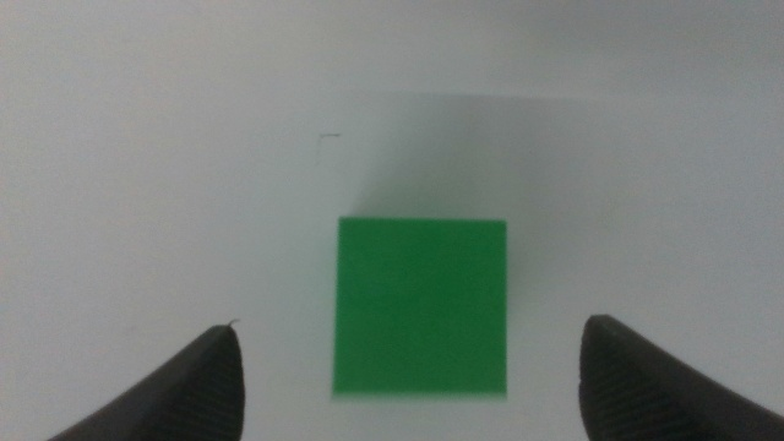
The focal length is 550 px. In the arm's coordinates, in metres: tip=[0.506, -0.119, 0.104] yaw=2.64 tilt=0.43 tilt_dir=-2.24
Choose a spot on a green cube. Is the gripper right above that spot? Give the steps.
Green cube: at (420, 317)
Spot straight below the gripper: (403, 333)
Offset right in the picture ≈ 0.005 m
Offset up in the picture ≈ 0.004 m
Picture right, in the arm's axes = (cos(yaw), sin(yaw)) = (cos(2.64), sin(2.64)) = (-0.877, 0.481)
Picture up, in the arm's axes = (-sin(yaw), cos(yaw)) = (-0.481, -0.877)
Move = offset right · picture right + offset up · picture up = 0.005 · (-0.877, 0.481) + 0.004 · (-0.481, -0.877) = (-0.006, -0.001) m
New position = tip + move = (0.506, -0.119) + (-0.006, -0.001) = (0.500, -0.120) m
Length of the move = √((-0.006)² + (-0.001)²) = 0.006 m
Lined up (within 0.02 m)? 0.006 < 0.02, so yes
